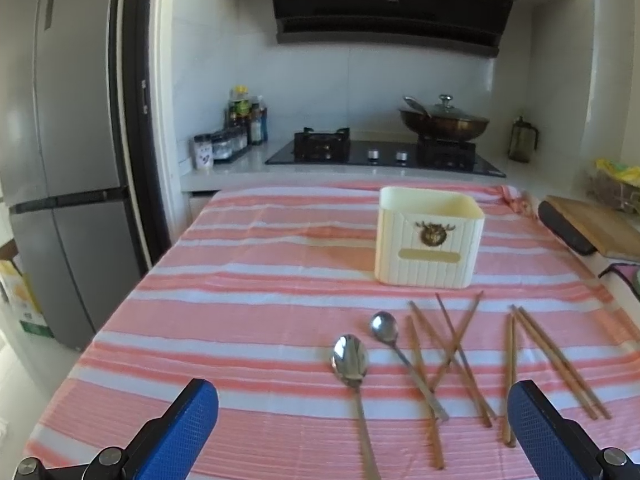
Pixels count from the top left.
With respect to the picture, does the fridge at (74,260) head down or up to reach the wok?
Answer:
Up.
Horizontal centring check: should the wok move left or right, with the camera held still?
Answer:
Left.
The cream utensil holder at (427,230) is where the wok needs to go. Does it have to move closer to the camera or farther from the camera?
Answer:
Closer.
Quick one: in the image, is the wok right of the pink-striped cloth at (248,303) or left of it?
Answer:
Right.
